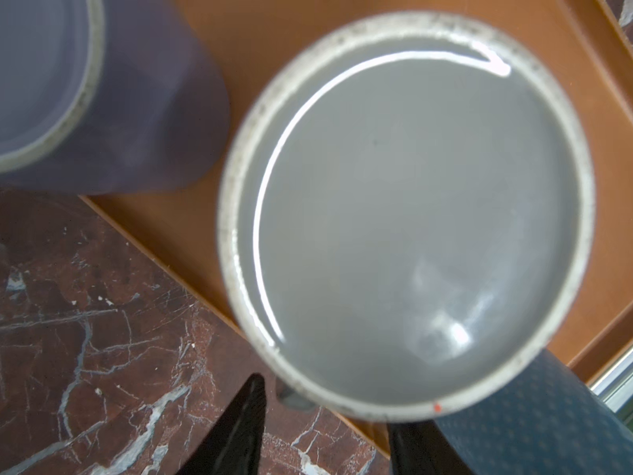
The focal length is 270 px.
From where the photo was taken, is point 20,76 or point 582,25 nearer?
point 20,76

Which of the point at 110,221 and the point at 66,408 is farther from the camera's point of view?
the point at 66,408

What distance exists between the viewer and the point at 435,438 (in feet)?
0.208

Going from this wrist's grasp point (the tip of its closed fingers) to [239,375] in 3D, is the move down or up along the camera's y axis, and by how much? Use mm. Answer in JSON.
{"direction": "down", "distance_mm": 37}

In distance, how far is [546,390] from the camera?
11.6cm

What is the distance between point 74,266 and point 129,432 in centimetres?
11.1

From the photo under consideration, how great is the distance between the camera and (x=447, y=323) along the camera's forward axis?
0.058m

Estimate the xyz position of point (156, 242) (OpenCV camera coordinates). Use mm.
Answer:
(-94, 3, 160)

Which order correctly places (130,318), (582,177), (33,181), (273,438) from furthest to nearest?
(273,438) > (130,318) > (33,181) > (582,177)

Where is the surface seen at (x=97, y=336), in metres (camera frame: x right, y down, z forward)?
(-0.139, 0.059, 0.174)

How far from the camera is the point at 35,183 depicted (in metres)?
0.083

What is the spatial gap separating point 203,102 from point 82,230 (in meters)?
0.113

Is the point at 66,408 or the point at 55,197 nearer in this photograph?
the point at 55,197

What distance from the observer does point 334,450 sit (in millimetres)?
198

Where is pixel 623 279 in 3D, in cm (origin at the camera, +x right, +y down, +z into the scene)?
(22.0, 2.8, 18.2)

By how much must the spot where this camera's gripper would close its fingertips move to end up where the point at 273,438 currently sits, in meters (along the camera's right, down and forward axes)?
(-0.034, 0.085, 0.099)

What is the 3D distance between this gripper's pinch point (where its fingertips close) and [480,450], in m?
0.087

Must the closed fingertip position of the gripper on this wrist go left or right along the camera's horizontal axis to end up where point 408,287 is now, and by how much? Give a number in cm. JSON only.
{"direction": "right", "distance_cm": 1.8}

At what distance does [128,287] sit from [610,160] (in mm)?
319

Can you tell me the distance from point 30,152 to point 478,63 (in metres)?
0.107

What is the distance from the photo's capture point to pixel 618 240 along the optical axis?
0.177m

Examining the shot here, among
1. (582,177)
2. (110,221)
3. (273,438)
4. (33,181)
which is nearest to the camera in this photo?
(582,177)

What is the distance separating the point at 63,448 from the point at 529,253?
0.284 meters

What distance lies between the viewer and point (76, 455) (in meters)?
0.187

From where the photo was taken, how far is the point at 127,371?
7.05 inches

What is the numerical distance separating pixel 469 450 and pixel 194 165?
0.613 feet

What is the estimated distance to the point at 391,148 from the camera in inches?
2.04
